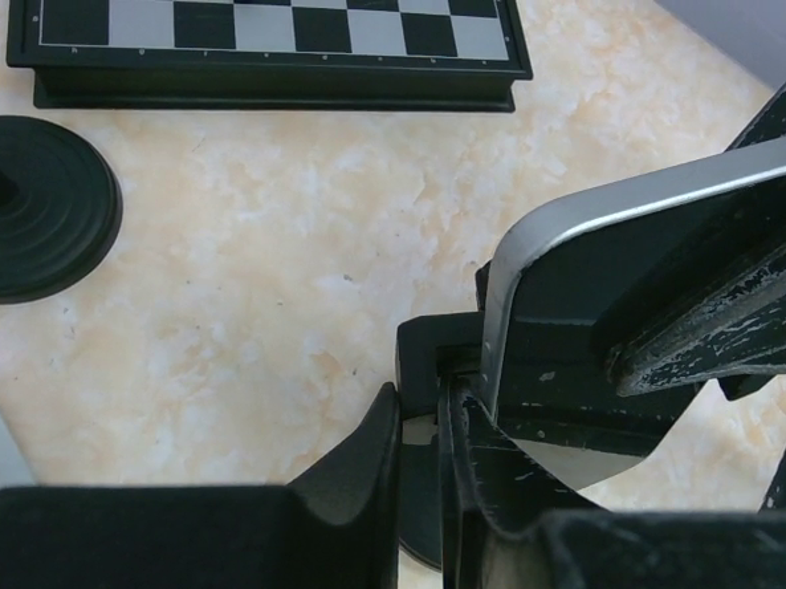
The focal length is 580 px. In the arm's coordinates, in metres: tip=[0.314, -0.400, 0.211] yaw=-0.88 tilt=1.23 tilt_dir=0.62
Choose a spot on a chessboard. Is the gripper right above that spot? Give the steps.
Chessboard: at (117, 53)
Where the gripper would land: (429, 393)
Gap right in the image ≈ -0.156 m
Gap up in the image ≈ 0.225 m
Image right, in the arm's axes = (cos(yaw), sin(yaw)) = (cos(-0.88), sin(-0.88)) = (0.637, -0.771)
Image up, in the arm's axes = (-sin(yaw), cos(yaw)) = (0.771, 0.637)
Move = gap right · image right + gap up · image up = -0.156 · (0.637, -0.771) + 0.225 · (0.771, 0.637) = (0.074, 0.264) m
Target = tip + move = (0.314, -0.400) + (0.074, 0.264) = (0.388, -0.136) m
Length of the move = √(0.074² + 0.264²) = 0.274 m
Lined up (within 0.02 m)? 0.274 ≥ 0.02, so no
